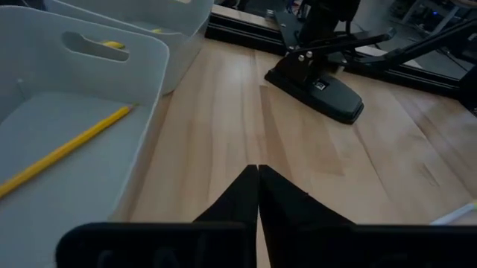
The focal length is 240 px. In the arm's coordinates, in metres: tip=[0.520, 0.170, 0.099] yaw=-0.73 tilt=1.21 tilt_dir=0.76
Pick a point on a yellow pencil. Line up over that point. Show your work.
Yellow pencil: at (63, 150)
Where the gripper would land: (225, 265)
Error right in the image: about -0.140 m
Error up in the image: about 0.069 m
Image right, in the arm's axes = (cos(yaw), sin(yaw)) = (cos(-0.73), sin(-0.73)) = (0.745, -0.667)
Image up, in the arm's axes = (-sin(yaw), cos(yaw)) = (0.667, 0.745)
Move = error right * image right + error up * image up = -0.140 * (0.745, -0.667) + 0.069 * (0.667, 0.745) = (-0.058, 0.145) m
New position = tip + move = (0.520, 0.170) + (-0.058, 0.145) = (0.462, 0.315) m
Length of the move = sqrt((-0.058)^2 + 0.145^2) = 0.156 m
Lined up before moving (within 0.02 m)? 0.156 >= 0.02, so no
